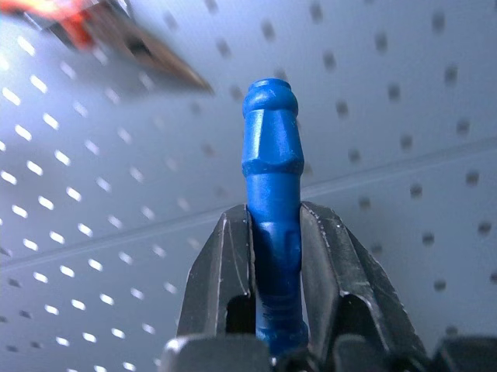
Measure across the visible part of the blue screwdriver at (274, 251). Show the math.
Real size ≈ 8.7 cm
Edge pixels: (271, 78), (277, 354)
Size in pixels = √((277 - 271)² + (354 - 78)²) = 276 px
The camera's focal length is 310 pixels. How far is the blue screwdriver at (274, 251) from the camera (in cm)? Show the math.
Depth = focal length × real size / size in pixels = 310 × 8.7 / 276 = 9.8 cm
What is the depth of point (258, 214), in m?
0.09
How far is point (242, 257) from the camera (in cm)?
7.1
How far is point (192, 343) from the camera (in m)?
0.05
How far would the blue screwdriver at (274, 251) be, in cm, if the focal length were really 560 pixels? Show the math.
Depth = focal length × real size / size in pixels = 560 × 8.7 / 276 = 17.7 cm
